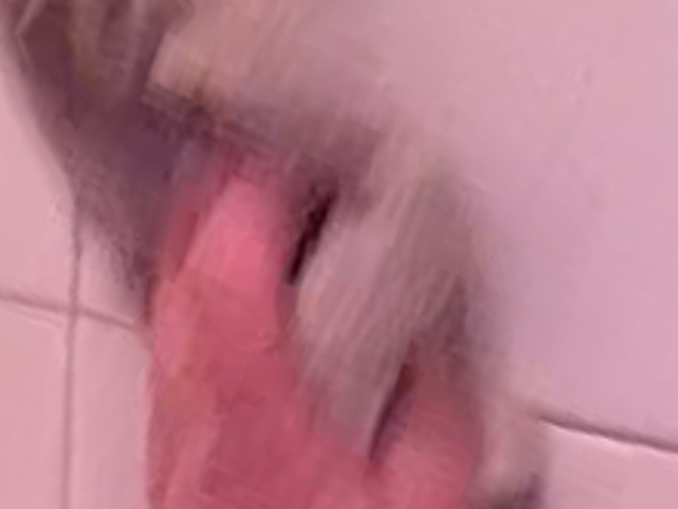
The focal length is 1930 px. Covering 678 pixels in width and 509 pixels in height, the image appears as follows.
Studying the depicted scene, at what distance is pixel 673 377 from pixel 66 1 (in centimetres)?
14.7

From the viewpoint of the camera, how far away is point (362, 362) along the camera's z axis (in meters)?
0.341

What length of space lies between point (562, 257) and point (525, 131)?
2.4cm

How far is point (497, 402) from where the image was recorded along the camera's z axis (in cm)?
35.0

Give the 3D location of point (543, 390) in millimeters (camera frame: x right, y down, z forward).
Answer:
(37, 24, 350)

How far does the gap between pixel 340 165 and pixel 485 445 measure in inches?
2.23

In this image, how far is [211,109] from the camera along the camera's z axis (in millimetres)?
361

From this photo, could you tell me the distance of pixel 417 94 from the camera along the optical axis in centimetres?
34.8

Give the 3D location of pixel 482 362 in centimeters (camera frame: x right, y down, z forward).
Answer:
(2.6, 1.9, 35.1)

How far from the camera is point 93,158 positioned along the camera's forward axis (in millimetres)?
407

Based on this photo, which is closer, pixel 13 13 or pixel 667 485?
pixel 667 485

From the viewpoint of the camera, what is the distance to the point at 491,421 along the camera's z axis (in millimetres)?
350

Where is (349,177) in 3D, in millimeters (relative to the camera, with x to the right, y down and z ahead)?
(2, -14, 345)

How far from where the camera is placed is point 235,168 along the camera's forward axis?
0.357m

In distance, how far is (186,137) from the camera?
0.371m

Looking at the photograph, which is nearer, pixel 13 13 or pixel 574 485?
pixel 574 485

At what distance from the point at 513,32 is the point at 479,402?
6.7 cm

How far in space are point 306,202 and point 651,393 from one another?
70 mm

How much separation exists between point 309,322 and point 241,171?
32 mm

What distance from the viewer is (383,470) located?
0.343 metres

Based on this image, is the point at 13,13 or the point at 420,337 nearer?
the point at 420,337
